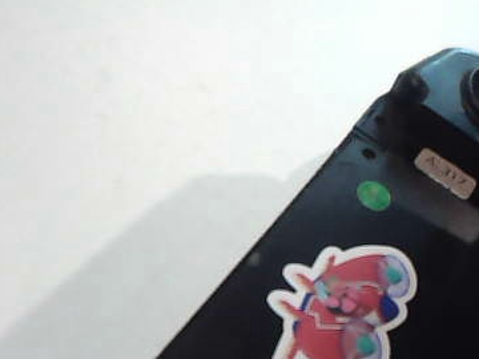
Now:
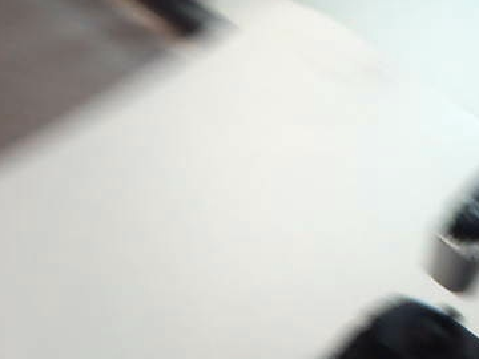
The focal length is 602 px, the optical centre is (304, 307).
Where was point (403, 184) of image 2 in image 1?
out of view
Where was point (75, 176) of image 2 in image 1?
out of view
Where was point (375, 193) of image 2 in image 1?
out of view
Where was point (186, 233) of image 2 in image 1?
out of view
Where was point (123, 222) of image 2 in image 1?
out of view
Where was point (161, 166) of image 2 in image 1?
out of view
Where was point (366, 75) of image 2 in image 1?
out of view
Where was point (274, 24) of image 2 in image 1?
out of view
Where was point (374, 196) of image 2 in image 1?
out of view
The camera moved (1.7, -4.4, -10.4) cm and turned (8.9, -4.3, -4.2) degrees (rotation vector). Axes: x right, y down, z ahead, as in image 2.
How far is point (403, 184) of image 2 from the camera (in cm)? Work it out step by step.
In image 1: out of view, so can't triangulate
Estimated depth ≈ 41.5 cm
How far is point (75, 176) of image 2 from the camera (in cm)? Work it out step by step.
In image 1: out of view, so can't triangulate
Estimated depth ≈ 33.6 cm
